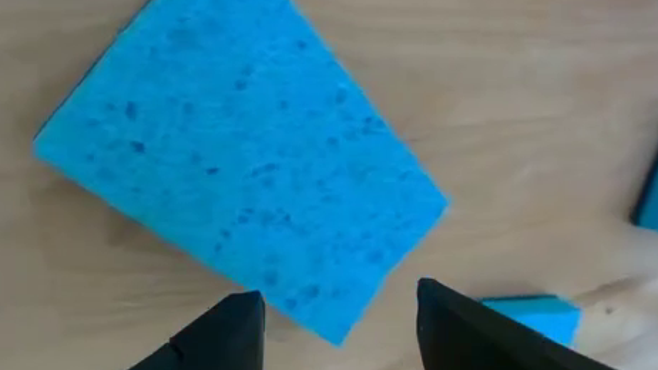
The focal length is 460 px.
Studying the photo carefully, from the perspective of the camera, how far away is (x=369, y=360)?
0.179 meters

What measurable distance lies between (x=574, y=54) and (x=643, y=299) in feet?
0.604

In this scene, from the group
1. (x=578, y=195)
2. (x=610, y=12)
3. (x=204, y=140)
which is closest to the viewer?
(x=204, y=140)

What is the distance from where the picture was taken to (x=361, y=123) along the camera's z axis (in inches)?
4.81

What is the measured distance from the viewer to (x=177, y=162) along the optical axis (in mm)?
100

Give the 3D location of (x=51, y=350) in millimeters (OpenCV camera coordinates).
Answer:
(-73, 44, 114)

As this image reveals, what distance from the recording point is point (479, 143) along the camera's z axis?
175 mm

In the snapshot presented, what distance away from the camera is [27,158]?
0.100m

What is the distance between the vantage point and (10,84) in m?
0.094

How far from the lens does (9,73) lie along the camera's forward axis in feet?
0.308

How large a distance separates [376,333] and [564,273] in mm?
114

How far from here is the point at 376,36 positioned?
0.455 feet

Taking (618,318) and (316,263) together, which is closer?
(316,263)

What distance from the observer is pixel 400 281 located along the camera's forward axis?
174 mm

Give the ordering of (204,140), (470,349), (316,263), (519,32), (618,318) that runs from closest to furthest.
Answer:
(470,349)
(204,140)
(316,263)
(519,32)
(618,318)

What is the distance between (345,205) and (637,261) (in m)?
0.224

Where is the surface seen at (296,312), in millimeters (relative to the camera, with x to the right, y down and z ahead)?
(-9, 36, 130)

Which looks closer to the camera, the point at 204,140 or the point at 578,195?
the point at 204,140

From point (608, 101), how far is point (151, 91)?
19.3cm

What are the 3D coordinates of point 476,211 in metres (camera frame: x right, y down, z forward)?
(0.057, 0.011, 0.185)

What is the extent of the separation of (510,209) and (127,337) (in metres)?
0.153

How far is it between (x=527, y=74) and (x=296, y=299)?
0.119 m

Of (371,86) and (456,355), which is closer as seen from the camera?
(456,355)
